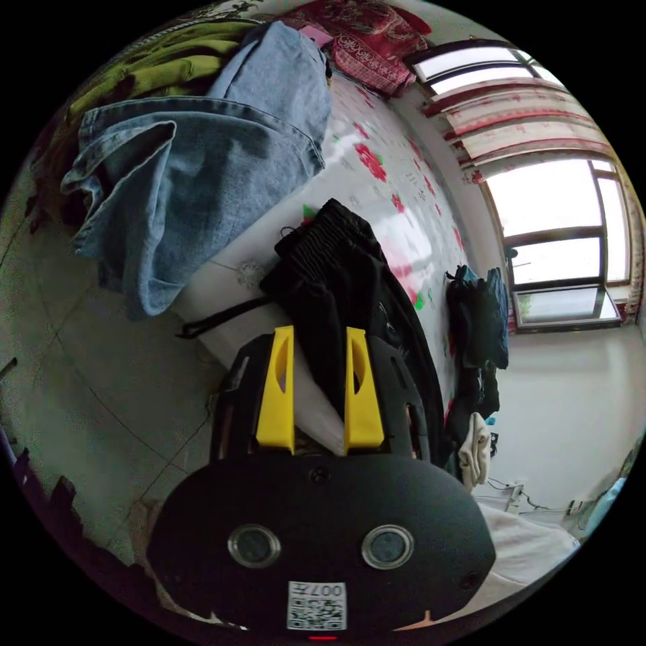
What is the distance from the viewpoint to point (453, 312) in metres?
0.770

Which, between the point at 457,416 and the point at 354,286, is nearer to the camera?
the point at 354,286

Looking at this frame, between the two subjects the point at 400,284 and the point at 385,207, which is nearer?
the point at 400,284

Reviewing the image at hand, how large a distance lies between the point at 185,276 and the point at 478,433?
117.8cm

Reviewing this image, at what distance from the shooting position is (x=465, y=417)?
78.6 centimetres

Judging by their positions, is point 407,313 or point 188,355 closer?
point 407,313

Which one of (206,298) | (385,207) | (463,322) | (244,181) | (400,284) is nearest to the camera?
(244,181)

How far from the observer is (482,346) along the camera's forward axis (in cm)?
71.8

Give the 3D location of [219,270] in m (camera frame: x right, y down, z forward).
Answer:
(-0.121, -0.067, 0.191)

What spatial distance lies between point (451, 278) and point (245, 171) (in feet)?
3.093

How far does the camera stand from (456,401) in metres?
0.840

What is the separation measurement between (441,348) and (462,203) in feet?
5.652

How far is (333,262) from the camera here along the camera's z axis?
0.225 meters

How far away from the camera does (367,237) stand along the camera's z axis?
0.255 metres

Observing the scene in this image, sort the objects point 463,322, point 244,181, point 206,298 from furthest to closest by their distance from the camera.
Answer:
point 463,322 > point 206,298 > point 244,181

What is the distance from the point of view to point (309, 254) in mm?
207

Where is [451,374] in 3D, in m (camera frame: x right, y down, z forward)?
(0.631, 0.225, 0.796)

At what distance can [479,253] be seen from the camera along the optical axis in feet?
5.040

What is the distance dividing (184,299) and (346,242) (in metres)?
0.213

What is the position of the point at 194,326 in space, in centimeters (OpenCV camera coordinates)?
(-15.2, -0.3, 19.1)

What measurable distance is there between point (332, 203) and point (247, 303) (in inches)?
7.45

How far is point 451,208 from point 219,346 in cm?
210.6

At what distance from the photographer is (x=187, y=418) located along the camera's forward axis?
2.640 ft
